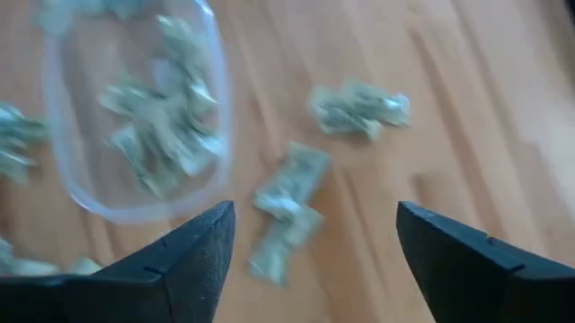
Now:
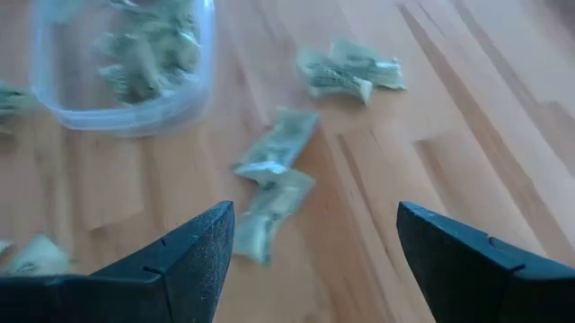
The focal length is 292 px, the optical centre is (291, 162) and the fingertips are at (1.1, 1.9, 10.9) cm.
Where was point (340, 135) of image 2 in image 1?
[346, 171]
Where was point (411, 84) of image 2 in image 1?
[414, 120]
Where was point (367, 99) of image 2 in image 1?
[373, 137]
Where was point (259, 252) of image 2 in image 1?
[276, 278]
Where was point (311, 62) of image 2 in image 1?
[323, 100]
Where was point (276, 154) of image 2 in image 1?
[290, 191]
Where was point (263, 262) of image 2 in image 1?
[279, 284]
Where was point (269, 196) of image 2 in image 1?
[284, 228]
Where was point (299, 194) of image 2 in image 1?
[310, 228]
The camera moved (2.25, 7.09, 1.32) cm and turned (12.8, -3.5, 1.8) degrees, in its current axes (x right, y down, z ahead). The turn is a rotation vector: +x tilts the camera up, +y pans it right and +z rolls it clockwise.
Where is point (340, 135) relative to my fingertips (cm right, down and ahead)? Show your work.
In image 1: (346, 171)
Lens distortion: small
Corrected for the turn = (346, 171) rotated by (-12.8, 3.5, -1.8) degrees = (368, 236)
Disparity in y = 236 − 135 = 101 px
Pixels from centre = 236 − 162 = 74 px
Depth = (focal length × move down − pixels from centre × move ahead) / disparity = (292 × 7.09 − 74 × 1.32) / 101 = (2070.28 − 97.68) / 101 = 1972.6 / 101 = 19.5 cm
Right of the camera = (x − centre x) × depth / focal length = (340 − 291) × 19.5 / 292 = 3.3 cm
Down from the camera = (y − centre y) × depth / focal length = (135 − 162) × 19.5 / 292 = -1.8 cm
From the fingertips = (right, down, depth) − fingertips = (3.3, -1.8, 19.5) − (1.1, 1.9, 10.9) = (2.2, -3.7, 8.6) cm
Between the fingers? no
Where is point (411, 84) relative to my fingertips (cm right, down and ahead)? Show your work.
In image 1: (414, 120)
Lens distortion: small
Corrected for the turn = (414, 120) rotated by (-12.8, 3.5, -1.8) degrees = (434, 181)
Disparity in y = 181 − 84 = 97 px
Pixels from centre = 181 − 162 = 19 px
Depth = (focal length × move down − pixels from centre × move ahead) / disparity = (292 × 7.09 − 19 × 1.32) / 97 = (2070.28 − 25.08) / 97 = 2045.2 / 97 = 21.1 cm
Right of the camera = (x − centre x) × depth / focal length = (411 − 291) × 21.1 / 292 = 8.7 cm
Down from the camera = (y − centre y) × depth / focal length = (84 − 162) × 21.1 / 292 = -5.6 cm
From the fingertips = (right, down, depth) − fingertips = (8.7, -5.6, 21.1) − (1.1, 1.9, 10.9) = (7.6, -7.5, 10.2) cm
Between the fingers? no
